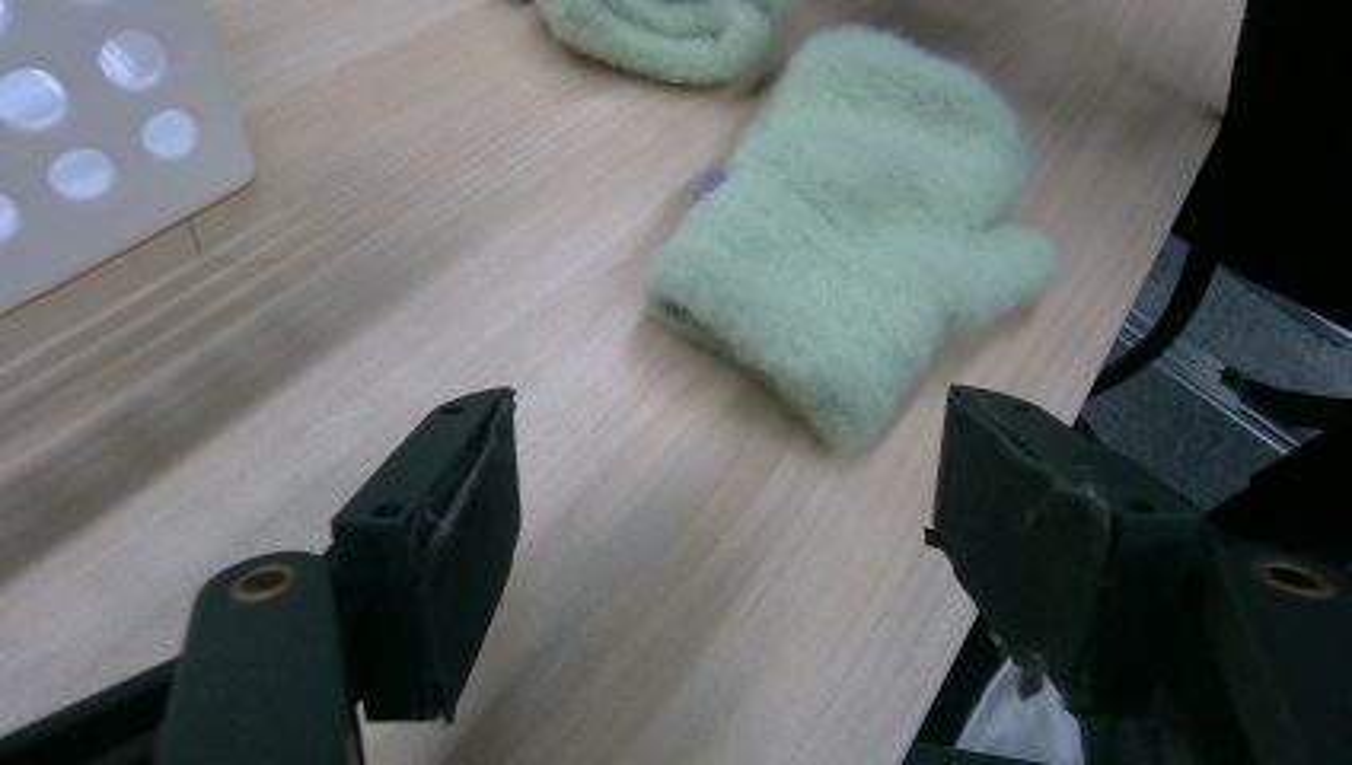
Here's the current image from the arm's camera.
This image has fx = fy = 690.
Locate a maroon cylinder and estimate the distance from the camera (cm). not in this picture
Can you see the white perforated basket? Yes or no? yes
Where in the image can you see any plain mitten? (852, 253)
